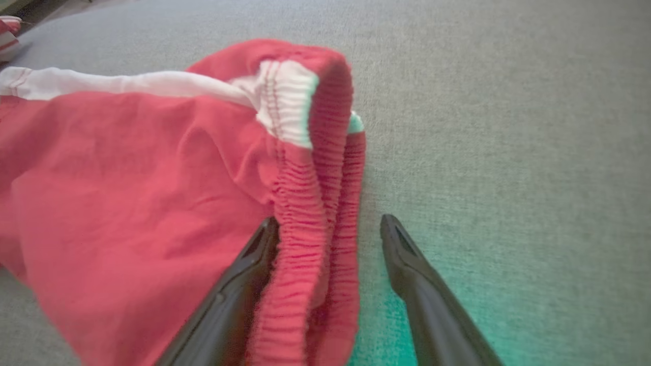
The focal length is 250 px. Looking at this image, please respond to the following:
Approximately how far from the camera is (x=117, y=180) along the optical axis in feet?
0.440

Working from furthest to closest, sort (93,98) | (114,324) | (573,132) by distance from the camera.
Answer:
1. (93,98)
2. (573,132)
3. (114,324)

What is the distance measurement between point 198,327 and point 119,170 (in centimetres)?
12.0

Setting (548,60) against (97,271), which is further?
(548,60)

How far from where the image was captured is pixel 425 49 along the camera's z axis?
0.161m

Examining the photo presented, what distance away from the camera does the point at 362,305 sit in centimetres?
10.0

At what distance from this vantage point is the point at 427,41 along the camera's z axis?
16.5 cm

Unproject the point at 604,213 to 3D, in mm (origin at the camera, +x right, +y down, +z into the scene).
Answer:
(118, 4, 100)

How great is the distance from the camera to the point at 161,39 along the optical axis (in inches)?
8.63

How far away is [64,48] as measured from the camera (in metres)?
0.255

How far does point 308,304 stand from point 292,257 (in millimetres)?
18

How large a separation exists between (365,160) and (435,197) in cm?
3.7

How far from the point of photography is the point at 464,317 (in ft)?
0.209

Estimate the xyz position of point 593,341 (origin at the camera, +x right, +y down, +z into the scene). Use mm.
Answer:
(96, 50, 83)

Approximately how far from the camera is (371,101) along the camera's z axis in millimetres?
143

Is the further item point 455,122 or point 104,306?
point 455,122

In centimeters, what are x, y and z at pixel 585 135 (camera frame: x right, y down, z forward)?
(12.8, -3.3, 11.7)

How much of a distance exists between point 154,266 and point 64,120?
119mm

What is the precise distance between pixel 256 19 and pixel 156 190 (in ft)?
0.580

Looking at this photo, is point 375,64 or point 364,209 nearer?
point 364,209

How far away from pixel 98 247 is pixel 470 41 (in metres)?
0.245

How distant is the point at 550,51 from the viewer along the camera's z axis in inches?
5.88

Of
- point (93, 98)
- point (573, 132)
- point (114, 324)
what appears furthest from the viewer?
point (93, 98)
